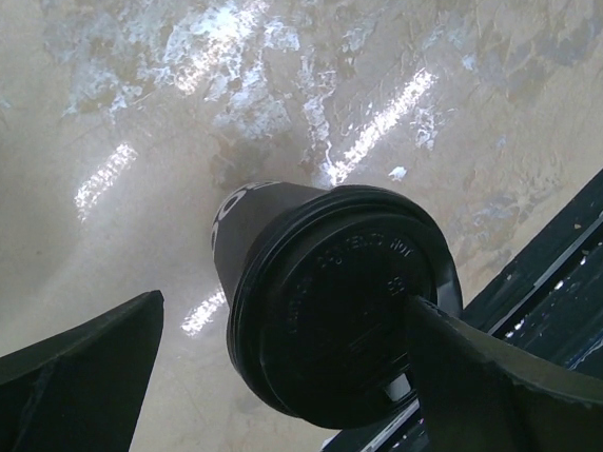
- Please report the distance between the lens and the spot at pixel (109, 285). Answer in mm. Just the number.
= 246
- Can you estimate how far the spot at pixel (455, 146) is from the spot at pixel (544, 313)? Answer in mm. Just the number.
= 147
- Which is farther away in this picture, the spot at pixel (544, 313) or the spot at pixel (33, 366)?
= spot at pixel (544, 313)
